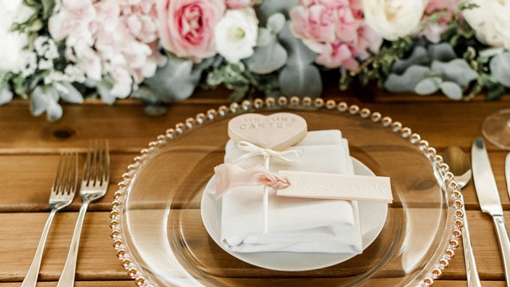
Going by longest dimension, the larger of the blush place card tag at column 336, row 186 and the heart-shaped cookie at column 268, row 130 is the blush place card tag.
distance from the silver butter knife at column 500, row 229 to the heart-shaped cookie at column 268, row 130 is roughly 241 millimeters
